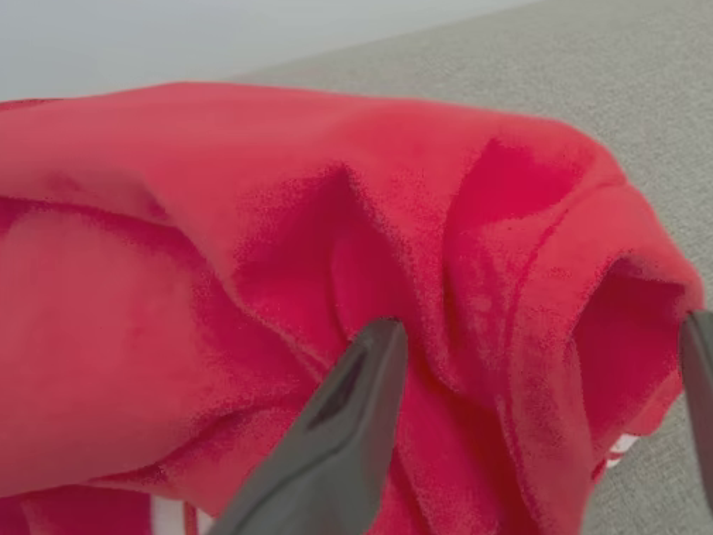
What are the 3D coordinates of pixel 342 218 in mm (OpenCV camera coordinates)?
(-2, -8, 126)

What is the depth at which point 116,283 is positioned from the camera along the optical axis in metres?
0.155

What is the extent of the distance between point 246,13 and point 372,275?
0.642 meters

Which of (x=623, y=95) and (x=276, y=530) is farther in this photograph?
(x=623, y=95)

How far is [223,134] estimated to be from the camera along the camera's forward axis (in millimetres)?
143

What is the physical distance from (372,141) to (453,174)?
1.5cm

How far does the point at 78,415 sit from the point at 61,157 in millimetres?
56

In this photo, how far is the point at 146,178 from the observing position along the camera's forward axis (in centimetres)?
14.1

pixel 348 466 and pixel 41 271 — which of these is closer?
pixel 348 466

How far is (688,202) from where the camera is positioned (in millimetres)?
300

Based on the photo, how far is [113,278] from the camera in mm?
156

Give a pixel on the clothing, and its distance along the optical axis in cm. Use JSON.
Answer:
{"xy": [237, 271], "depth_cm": 12.3}

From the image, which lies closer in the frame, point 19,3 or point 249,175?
point 249,175

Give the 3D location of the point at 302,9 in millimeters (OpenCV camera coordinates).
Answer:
(-45, -241, 723)

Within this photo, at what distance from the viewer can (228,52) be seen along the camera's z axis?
73.0 cm

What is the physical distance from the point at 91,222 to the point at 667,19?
15.72 inches

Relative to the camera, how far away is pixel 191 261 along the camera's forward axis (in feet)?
0.485

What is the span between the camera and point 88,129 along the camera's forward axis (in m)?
0.167
